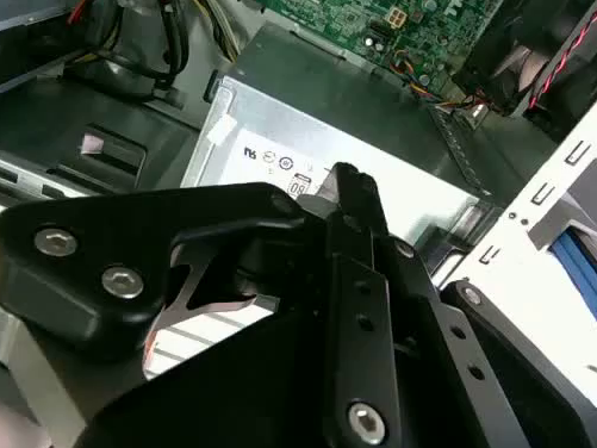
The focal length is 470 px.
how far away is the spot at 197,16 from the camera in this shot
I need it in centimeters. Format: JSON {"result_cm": 32}
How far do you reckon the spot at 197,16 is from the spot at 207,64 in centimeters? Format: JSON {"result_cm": 3}
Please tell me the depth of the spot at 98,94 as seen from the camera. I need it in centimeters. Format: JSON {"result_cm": 35}
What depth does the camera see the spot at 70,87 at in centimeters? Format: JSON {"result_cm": 34}
